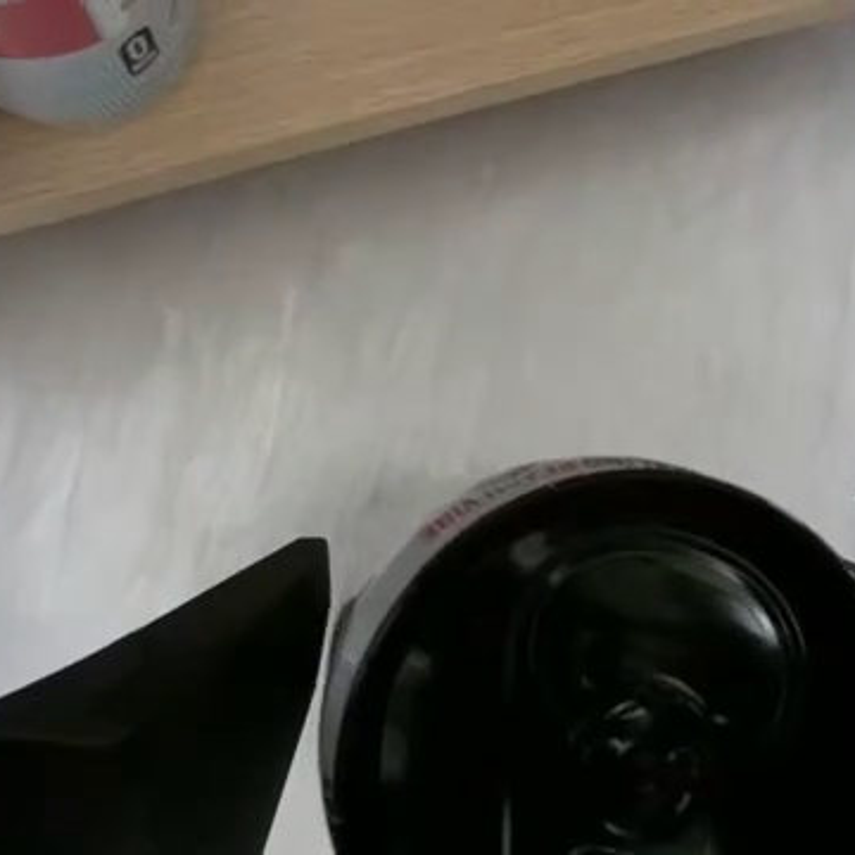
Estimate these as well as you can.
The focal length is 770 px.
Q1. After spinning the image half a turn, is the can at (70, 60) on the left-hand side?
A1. no

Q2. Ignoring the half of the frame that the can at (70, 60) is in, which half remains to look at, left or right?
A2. right

